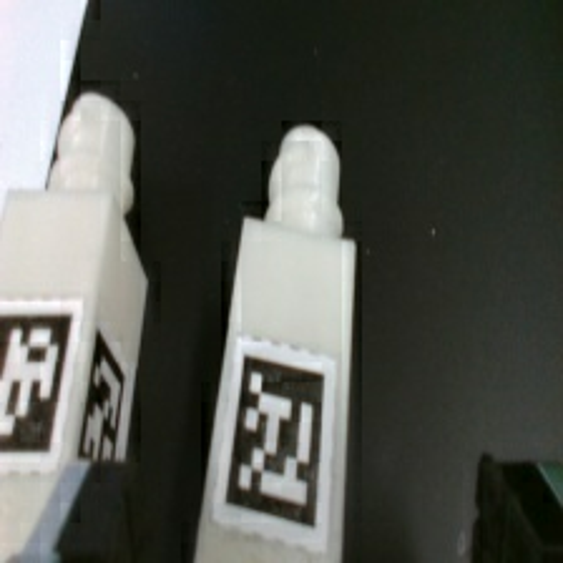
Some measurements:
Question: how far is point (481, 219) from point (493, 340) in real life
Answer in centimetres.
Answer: 3 cm

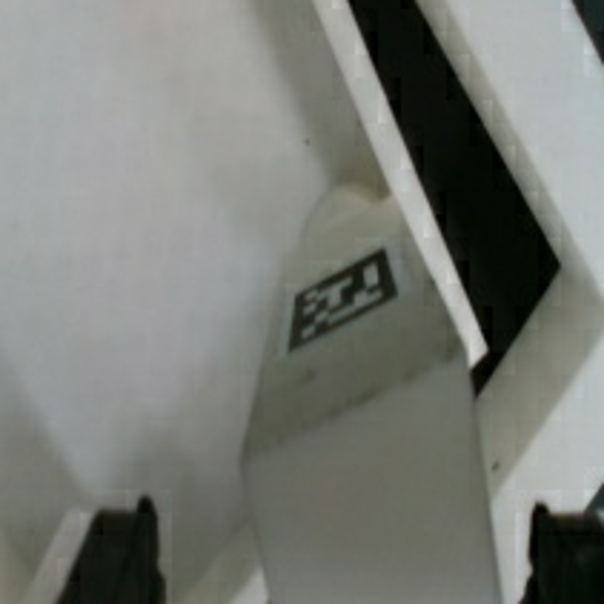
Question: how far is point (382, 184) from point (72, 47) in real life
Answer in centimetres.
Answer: 10 cm

